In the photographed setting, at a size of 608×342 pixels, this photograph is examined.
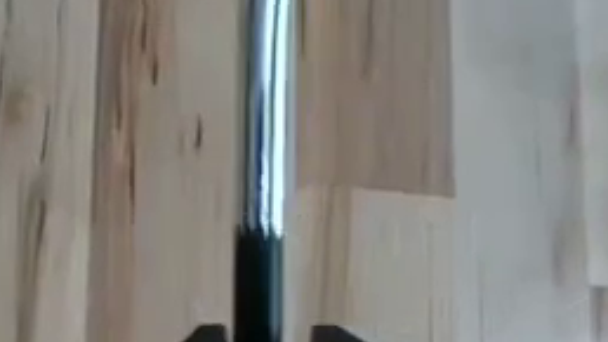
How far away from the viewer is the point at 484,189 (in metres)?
0.192

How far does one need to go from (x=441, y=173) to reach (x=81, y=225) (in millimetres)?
88

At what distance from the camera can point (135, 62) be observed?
149mm

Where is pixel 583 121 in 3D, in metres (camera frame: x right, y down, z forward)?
(0.073, -0.013, 0.215)

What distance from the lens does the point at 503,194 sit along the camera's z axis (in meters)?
0.195

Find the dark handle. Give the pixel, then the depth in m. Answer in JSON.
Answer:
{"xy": [255, 307], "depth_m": 0.088}

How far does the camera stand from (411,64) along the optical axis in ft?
0.612

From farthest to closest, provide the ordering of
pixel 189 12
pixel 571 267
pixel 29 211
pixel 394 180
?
pixel 571 267 > pixel 394 180 > pixel 189 12 > pixel 29 211

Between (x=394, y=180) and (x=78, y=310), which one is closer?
(x=78, y=310)

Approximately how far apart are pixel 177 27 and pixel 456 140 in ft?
0.242

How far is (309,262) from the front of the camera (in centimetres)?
16.2

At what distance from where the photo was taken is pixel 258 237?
0.294ft

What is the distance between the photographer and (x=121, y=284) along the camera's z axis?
140mm

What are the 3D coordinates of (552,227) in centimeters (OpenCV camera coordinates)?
(6.2, 1.5, 20.2)

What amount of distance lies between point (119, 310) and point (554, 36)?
13.9cm

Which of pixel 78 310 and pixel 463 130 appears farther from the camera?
pixel 463 130

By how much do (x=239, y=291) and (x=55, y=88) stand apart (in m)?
0.070

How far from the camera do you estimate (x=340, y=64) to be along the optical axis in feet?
0.576
